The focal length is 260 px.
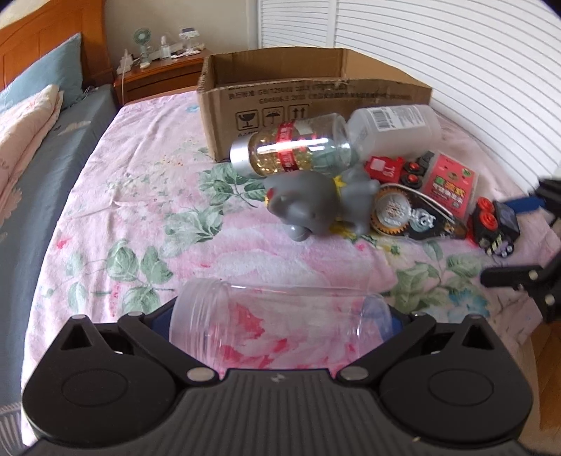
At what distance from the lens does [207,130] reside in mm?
222

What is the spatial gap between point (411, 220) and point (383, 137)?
75 millimetres

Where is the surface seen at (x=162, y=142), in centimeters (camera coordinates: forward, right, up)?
(28.9, -14.3, 11.5)

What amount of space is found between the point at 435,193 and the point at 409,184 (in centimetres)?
4.2

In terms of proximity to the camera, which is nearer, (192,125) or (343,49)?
(192,125)

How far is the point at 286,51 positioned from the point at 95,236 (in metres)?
0.411

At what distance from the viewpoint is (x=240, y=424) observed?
0.140 ft

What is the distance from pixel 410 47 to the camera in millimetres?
453

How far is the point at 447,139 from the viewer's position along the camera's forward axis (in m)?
0.298

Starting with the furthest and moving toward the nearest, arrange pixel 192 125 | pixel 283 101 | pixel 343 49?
pixel 343 49 → pixel 192 125 → pixel 283 101

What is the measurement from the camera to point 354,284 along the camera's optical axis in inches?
6.43

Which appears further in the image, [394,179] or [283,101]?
[283,101]

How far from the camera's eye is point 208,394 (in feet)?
0.168

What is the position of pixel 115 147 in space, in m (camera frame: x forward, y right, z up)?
(0.294, -0.222, 0.120)

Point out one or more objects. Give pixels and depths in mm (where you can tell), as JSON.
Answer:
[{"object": "wooden nightstand", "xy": [158, 74], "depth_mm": 877}, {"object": "grey toy animal", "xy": [309, 203], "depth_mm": 156}, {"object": "clear-packed tape dispenser", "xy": [414, 214]}, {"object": "white plastic bottle", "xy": [393, 126], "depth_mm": 197}, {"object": "open cardboard box", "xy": [316, 102], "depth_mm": 222}, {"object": "clear empty plastic jar", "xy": [281, 326]}]

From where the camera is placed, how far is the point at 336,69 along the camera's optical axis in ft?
1.368

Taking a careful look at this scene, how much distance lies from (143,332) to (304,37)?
1155mm

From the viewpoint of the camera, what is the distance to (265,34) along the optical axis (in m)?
1.140
